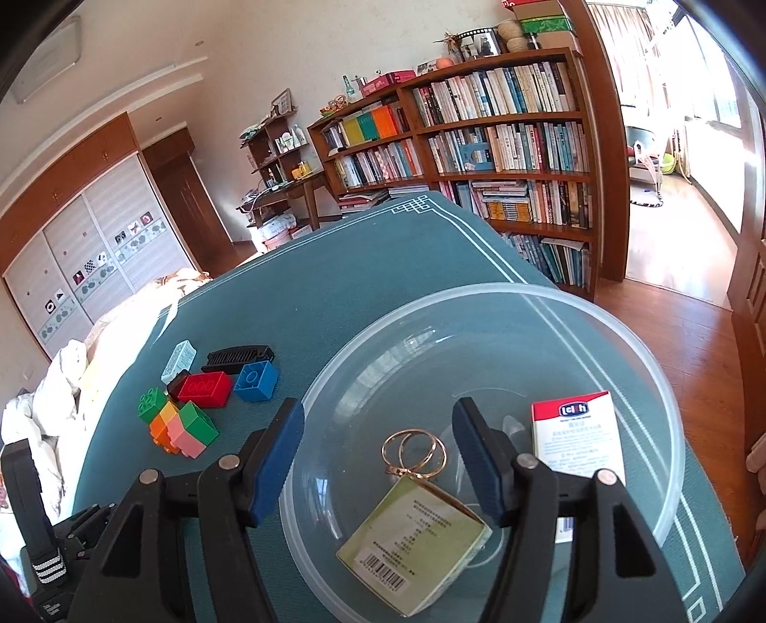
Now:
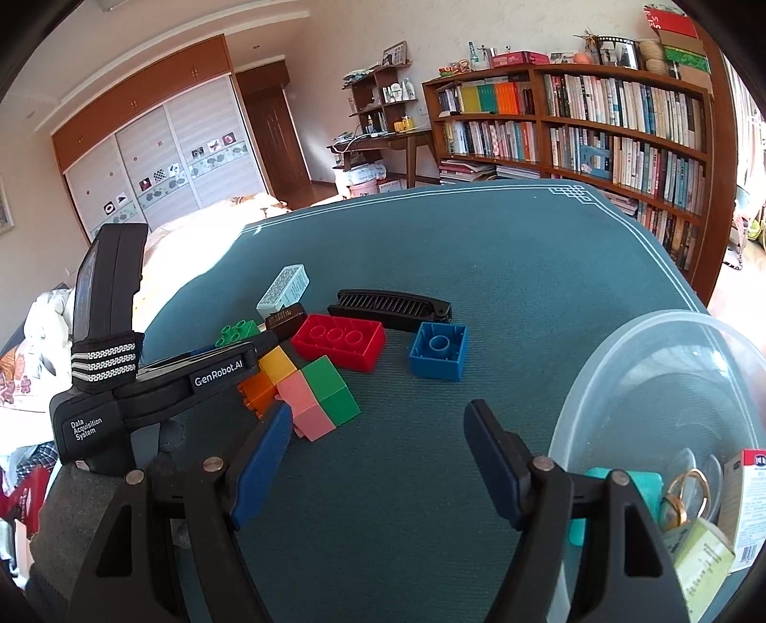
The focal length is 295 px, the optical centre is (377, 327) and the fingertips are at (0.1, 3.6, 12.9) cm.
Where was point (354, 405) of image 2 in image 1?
[212, 429]
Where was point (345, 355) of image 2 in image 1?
[203, 398]
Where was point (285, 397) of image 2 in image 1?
[169, 432]
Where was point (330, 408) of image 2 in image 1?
[195, 433]
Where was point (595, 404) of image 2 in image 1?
[337, 397]
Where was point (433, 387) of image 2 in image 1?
[258, 407]
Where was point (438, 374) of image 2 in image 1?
[255, 398]
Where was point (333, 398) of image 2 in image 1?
[193, 426]
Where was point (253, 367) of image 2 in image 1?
[156, 416]
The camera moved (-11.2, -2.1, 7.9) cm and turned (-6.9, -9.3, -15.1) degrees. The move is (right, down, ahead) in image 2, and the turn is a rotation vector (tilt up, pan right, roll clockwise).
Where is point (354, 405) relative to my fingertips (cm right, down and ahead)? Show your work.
Match in image 1: (212, 429)
Lens distortion: too large to triangulate
Depth by eye: about 17.2 cm
Right of the camera: about -1.4 cm
Down from the camera: about 4.7 cm
From the fingertips = (right, down, depth) - fingertips = (-1.4, 4.7, 17.2) - (0.1, 3.6, 12.9) = (-1.5, 1.1, 4.3) cm
Between the fingers? no
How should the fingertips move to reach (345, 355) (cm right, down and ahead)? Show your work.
Match in image 1: (203, 398)
Lens distortion: too large to triangulate
Depth by eye: about 19.3 cm
Right of the camera = (x - centre x) * depth / focal length = (345 - 377) * 19.3 / 295 = -2.1 cm
Down from the camera = (y - centre y) * depth / focal length = (355 - 327) * 19.3 / 295 = 1.8 cm
From the fingertips = (right, down, depth) - fingertips = (-2.1, 1.8, 19.3) - (0.1, 3.6, 12.9) = (-2.2, -1.8, 6.4) cm
Between the fingers? no
